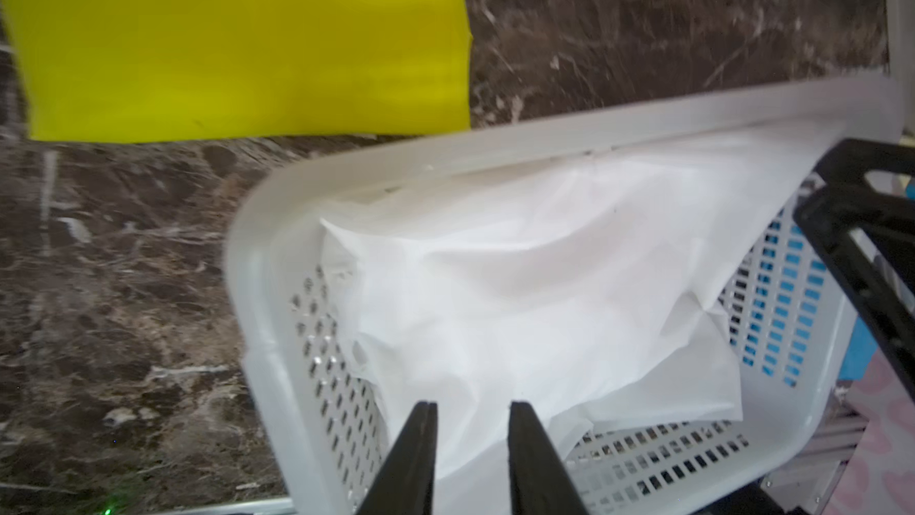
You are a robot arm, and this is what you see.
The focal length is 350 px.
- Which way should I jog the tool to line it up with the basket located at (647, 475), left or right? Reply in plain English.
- I'd say right.
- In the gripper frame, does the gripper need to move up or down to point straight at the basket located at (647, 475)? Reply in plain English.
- It's down in the gripper's frame.
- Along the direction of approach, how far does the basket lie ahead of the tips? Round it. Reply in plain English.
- The basket: 0.09 metres.
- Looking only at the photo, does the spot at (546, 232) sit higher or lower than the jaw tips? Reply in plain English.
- In the photo, the spot at (546, 232) appears higher than the jaw tips.
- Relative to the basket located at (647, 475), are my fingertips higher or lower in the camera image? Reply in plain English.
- In the camera image, the fingertips appear higher than the basket located at (647, 475).
